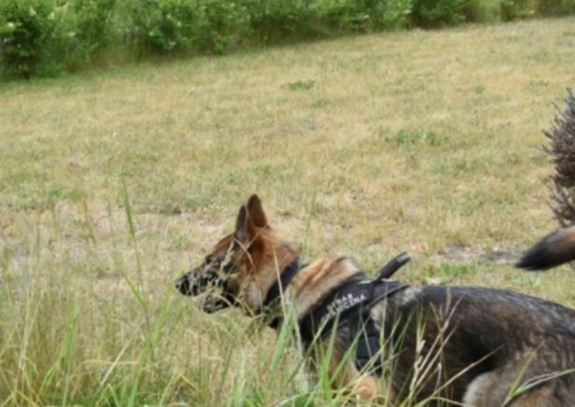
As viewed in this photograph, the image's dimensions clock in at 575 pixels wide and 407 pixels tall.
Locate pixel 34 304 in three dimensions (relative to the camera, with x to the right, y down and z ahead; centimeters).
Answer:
(-62, 25, 296)

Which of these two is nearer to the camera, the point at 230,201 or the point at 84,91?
the point at 230,201

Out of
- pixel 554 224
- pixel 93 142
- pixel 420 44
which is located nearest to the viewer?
pixel 554 224

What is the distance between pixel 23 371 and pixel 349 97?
9.07m

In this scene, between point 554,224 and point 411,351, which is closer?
point 411,351

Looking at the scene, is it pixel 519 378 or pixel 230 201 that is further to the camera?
pixel 230 201

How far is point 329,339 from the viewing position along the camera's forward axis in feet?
12.1

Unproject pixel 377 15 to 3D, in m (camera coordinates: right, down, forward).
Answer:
(1.28, -2.67, 17.29)

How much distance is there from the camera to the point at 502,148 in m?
9.24

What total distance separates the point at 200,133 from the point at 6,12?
153 inches

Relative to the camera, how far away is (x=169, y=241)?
20.1 feet

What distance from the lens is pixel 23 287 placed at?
9.96 ft

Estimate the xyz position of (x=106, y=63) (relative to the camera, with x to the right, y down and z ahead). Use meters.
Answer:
(-2.10, -1.62, 13.90)

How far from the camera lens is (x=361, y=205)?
748 cm

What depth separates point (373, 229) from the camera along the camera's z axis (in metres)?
6.87

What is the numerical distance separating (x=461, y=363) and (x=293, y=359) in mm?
621

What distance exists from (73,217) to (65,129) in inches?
244

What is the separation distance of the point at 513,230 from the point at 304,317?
10.7 feet

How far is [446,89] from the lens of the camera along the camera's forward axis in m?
12.1

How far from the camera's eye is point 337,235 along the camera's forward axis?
6.74 metres

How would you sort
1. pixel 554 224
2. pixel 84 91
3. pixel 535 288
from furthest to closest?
pixel 84 91, pixel 554 224, pixel 535 288

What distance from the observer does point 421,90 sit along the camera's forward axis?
39.6ft

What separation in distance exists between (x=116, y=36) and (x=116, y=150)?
5274 millimetres
